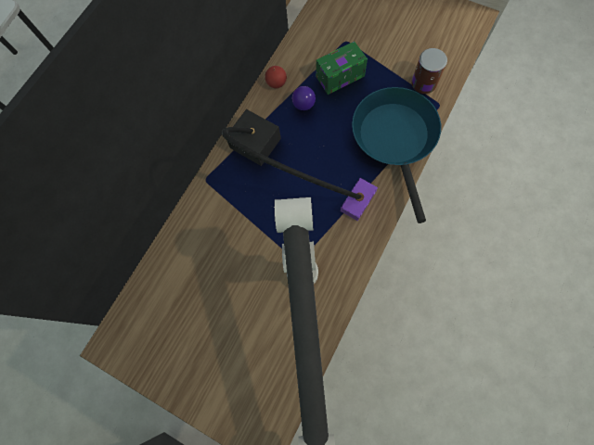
From the viewpoint of this photo, the spot at (418, 207) is 1.033 m away.
Measured in 3D, the distance from the spot at (405, 179) to the pan located at (398, 132) is 0.166 m.
The actual distance between the ball located at (303, 98) and the spot at (451, 121) is close to 1.161 m.
For the pan located at (398, 132) versus the spot at (451, 121), closer to the camera is the pan located at (398, 132).
The direct distance between the can located at (429, 70) and the spot at (238, 173) works out to 0.586 m.
